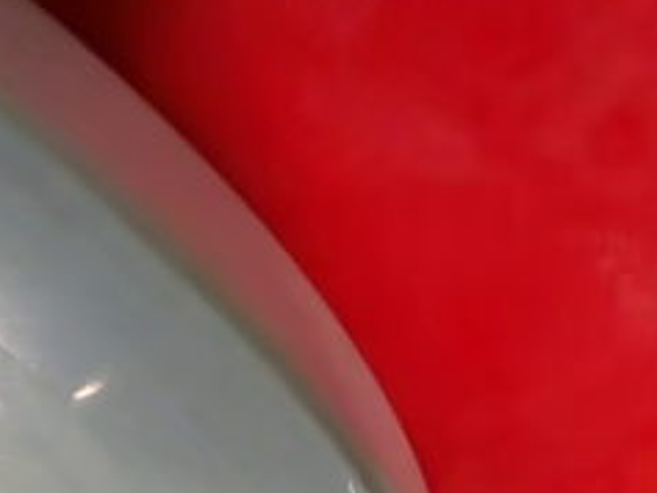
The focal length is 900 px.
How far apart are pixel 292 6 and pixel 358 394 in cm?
3.8

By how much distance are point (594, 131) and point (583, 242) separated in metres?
0.010

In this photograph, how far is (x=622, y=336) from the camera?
0.079 metres

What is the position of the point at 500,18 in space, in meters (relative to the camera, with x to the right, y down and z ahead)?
(0.012, -0.016, 0.063)

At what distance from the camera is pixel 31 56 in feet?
0.226

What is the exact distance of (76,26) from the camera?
0.222 ft

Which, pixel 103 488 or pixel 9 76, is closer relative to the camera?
pixel 9 76

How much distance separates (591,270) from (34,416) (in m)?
0.056

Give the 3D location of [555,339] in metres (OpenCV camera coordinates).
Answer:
(0.021, 0.009, 0.080)

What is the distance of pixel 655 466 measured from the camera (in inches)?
3.52

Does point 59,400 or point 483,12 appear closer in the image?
point 483,12

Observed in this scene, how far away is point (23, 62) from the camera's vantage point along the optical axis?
6.9cm

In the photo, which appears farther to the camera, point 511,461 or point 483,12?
point 511,461

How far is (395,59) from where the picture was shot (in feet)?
0.216

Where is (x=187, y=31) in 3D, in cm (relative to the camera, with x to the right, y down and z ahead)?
(-1.0, -1.5, 6.7)

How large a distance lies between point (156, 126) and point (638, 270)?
0.134 feet

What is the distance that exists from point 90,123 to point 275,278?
0.019 m

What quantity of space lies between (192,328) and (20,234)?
0.016 m

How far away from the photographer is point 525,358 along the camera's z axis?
0.082 m

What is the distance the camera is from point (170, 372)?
0.087 metres

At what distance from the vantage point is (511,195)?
0.234ft
